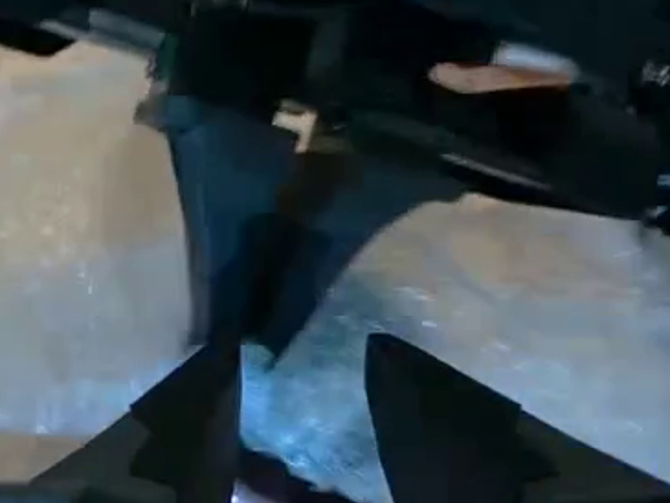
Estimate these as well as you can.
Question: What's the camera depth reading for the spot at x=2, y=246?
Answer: 0.227 m

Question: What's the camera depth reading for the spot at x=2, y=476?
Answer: 0.224 m

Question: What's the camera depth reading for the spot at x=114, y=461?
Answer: 0.058 m

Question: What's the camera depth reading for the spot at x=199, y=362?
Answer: 0.088 m

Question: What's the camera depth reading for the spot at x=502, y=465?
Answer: 0.065 m

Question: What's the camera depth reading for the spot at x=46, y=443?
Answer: 0.235 m

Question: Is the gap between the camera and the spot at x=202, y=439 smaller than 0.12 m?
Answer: Yes

